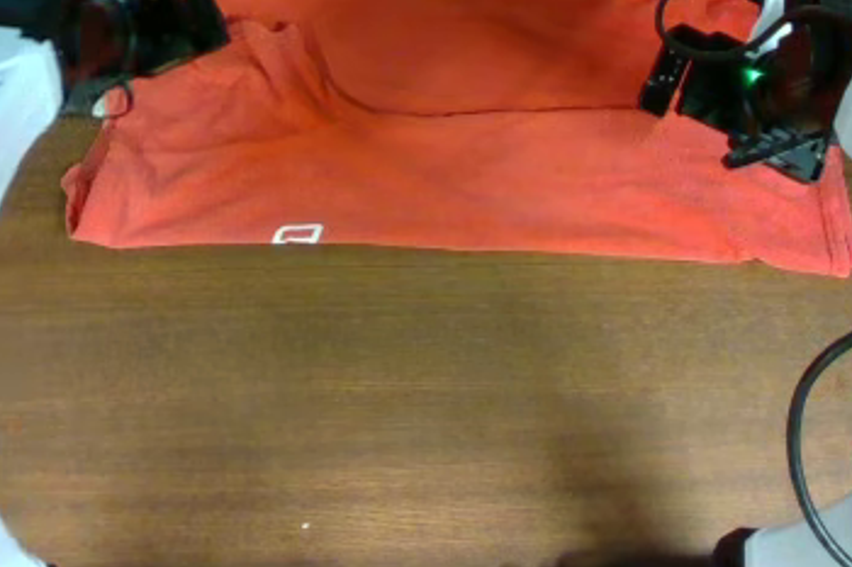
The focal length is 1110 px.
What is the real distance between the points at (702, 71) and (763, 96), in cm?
5.8
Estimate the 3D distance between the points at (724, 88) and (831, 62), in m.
0.165
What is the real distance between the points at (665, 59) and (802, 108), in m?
0.123
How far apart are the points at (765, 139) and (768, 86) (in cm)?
7.2
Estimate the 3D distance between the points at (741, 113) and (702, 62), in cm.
4.5
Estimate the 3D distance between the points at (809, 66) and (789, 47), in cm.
3.2
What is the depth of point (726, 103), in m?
0.776
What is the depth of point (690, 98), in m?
0.775
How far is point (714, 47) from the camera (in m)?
0.781
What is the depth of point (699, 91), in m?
0.776
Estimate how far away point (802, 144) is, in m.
0.784
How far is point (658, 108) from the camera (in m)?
0.799
